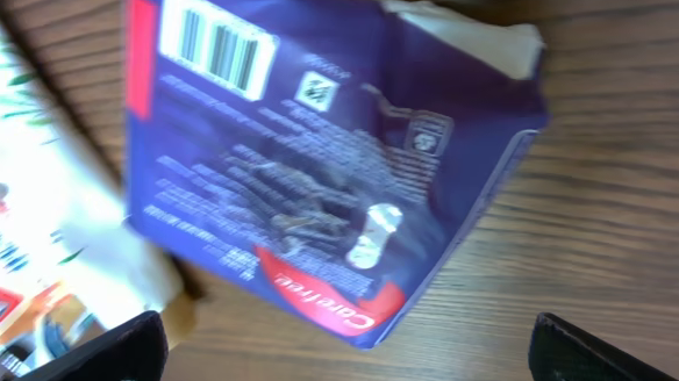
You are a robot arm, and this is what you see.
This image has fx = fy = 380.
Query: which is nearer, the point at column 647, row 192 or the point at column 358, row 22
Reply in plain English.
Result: Should be the point at column 358, row 22.
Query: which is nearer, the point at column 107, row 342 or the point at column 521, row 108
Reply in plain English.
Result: Should be the point at column 107, row 342.
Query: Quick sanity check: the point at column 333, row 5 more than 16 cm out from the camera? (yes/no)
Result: No.
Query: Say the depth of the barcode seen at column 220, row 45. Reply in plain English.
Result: About 11 cm.
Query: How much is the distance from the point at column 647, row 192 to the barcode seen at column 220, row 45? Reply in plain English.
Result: Close to 16 cm.
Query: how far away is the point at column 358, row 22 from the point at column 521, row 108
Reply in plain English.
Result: Looks like 5 cm.
